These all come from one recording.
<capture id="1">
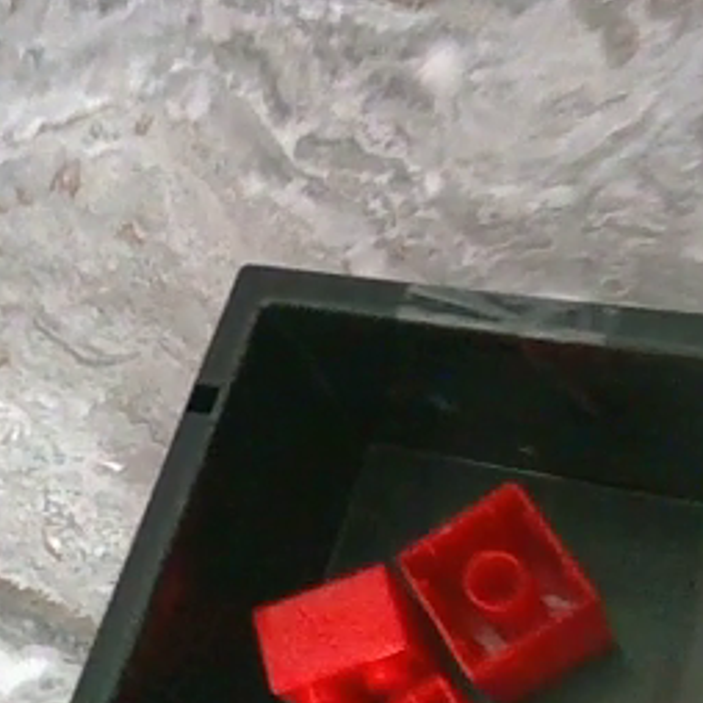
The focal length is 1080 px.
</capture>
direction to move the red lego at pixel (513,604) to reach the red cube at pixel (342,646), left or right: left
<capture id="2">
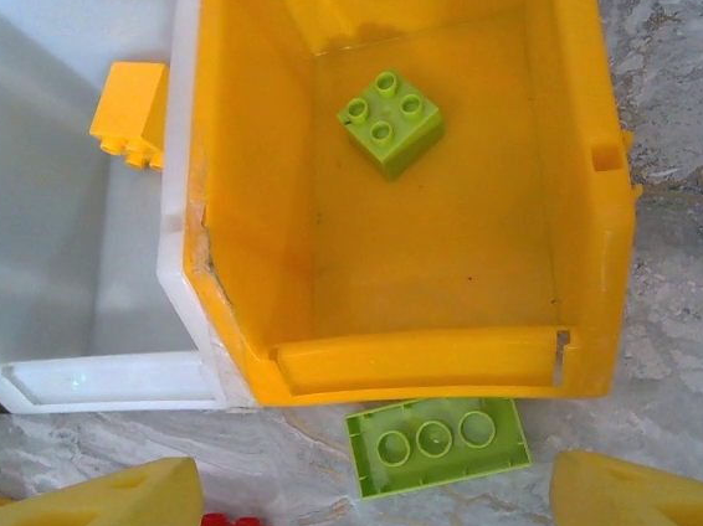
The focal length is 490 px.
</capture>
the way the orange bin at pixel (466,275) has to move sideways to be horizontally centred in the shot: left.
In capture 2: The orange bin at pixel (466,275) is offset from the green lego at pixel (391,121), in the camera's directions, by 0.030 metres right, 0.064 metres down and 0.002 metres back.
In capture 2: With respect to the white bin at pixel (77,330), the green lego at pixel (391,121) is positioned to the right in the frame.
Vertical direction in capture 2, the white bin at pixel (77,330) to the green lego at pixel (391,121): up.
